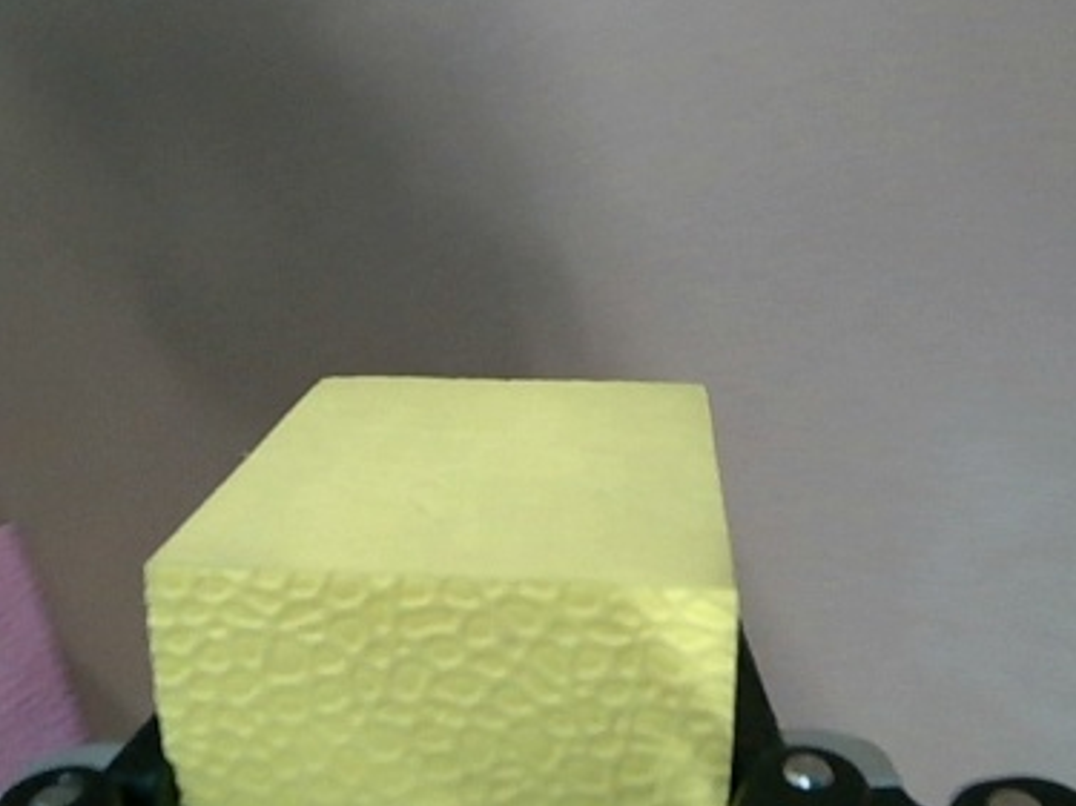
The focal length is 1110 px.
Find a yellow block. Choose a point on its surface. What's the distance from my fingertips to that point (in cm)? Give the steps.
Where the fingertips would meet: at (481, 666), depth ≈ 16.4 cm
Yellow block: at (443, 623), depth ≈ 10.6 cm
Ahead = object depth − fingertip depth = 10.6 − 16.4 = -5.8 cm
Right of the fingertips ≈ 0.0 cm
Down from the fingertips ≈ -2.5 cm
Total distance = √(ahead² + right² + down²) = √((-5.8)² + 0.0² + (-2.5)²) = 6.3 cm
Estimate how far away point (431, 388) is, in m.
0.16
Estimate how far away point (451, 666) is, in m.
0.11
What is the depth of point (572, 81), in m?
0.27
